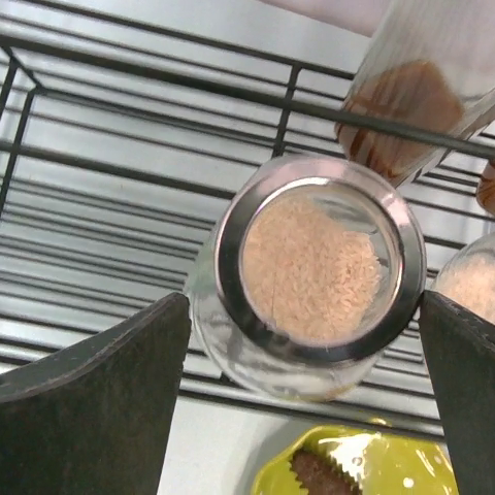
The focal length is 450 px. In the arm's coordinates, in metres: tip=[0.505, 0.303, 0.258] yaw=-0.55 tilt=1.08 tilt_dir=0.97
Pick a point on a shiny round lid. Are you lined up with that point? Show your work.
Shiny round lid: pixel (329, 180)
Where the gripper would land, going straight down: (303, 300)
Error right in the image: about 0.008 m
Error up in the image: about 0.037 m
Image right, in the arm's axes = (cos(yaw), sin(yaw)) = (cos(-0.55), sin(-0.55)) = (0.853, -0.523)
Image up, in the arm's axes = (-sin(yaw), cos(yaw)) = (0.523, 0.853)
Move = error right * image right + error up * image up = 0.008 * (0.853, -0.523) + 0.037 * (0.523, 0.853) = (0.026, 0.027) m
Goal = tip + move = (0.505, 0.303) + (0.026, 0.027) = (0.531, 0.330) m
Length of the move = sqrt(0.026^2 + 0.027^2) = 0.037 m
Lined up (within 0.02 m)? 0.037 >= 0.02, so no
